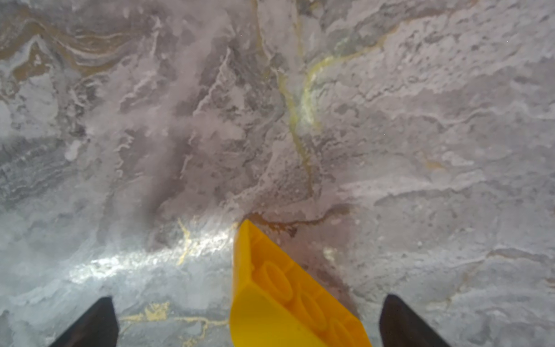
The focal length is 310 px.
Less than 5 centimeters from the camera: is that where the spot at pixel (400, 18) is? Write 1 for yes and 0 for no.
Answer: 0
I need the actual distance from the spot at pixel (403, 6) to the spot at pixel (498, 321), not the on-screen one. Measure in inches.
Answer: 4.9 inches
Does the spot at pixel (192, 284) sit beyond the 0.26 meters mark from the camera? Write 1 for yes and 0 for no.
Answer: 0
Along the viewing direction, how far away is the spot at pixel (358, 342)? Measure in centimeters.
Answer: 11.2 centimeters
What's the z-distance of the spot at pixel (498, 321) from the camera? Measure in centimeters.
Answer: 14.1 centimeters
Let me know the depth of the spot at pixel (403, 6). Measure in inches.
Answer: 3.7 inches
